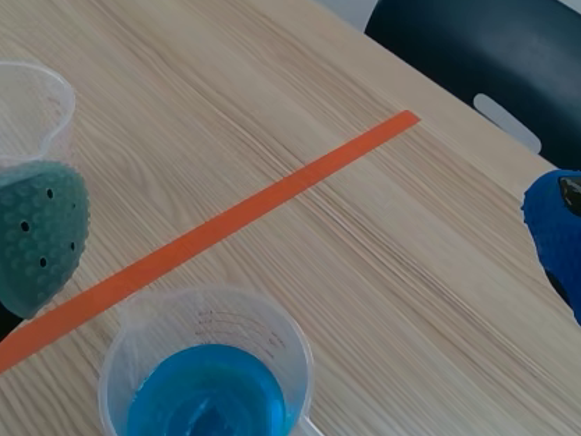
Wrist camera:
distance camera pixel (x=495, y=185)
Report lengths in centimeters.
47.5 centimeters

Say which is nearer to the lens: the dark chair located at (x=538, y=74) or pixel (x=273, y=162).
Pixel (x=273, y=162)

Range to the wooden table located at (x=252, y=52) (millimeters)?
559 millimeters

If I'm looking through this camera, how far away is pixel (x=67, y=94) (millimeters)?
365 millimeters

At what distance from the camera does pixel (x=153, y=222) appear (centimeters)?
41.2 centimeters

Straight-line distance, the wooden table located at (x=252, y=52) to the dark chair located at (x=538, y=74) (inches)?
12.6 inches

